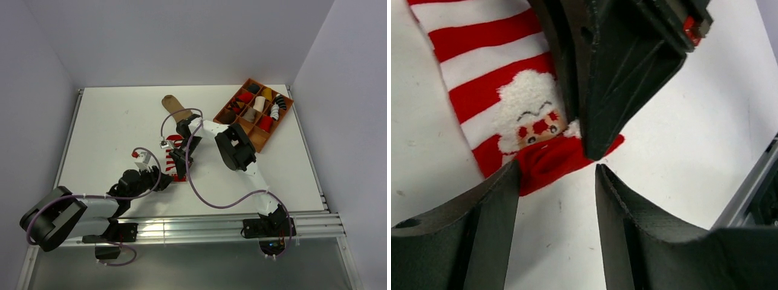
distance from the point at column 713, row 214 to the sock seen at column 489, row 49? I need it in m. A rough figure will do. 0.28
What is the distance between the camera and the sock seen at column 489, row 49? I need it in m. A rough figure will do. 0.17
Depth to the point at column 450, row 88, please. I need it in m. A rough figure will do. 0.15
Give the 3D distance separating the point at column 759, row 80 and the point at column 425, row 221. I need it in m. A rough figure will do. 0.56
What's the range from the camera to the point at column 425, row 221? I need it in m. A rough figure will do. 0.07
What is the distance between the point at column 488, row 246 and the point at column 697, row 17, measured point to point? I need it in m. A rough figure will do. 0.14
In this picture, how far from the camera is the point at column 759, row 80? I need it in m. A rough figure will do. 0.51
